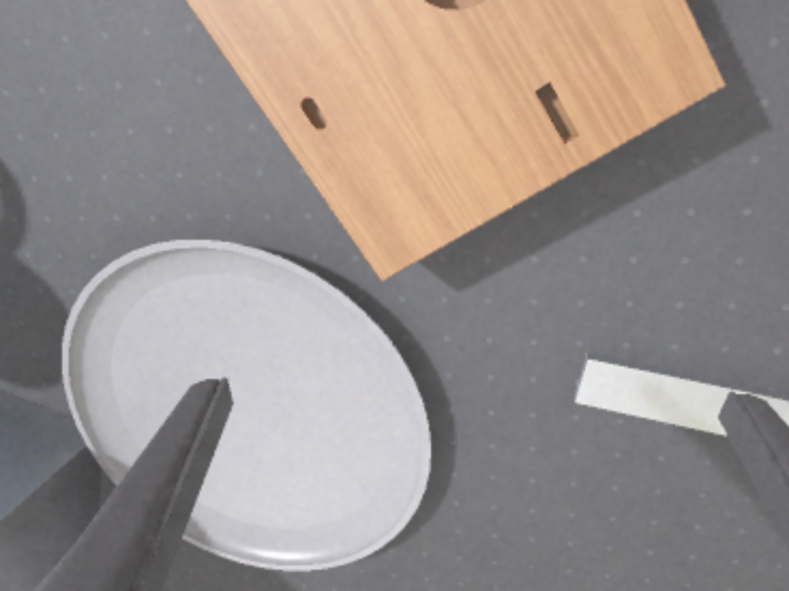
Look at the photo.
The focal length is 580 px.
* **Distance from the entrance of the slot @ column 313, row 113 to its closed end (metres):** 0.005
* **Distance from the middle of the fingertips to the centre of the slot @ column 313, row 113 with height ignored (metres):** 0.070
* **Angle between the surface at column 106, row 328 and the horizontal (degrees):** 20
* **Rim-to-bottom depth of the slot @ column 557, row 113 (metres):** 0.007
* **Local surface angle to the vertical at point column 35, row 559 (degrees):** 0
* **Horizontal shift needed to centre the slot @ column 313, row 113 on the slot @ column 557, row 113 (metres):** 0.071
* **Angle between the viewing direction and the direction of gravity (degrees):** 28
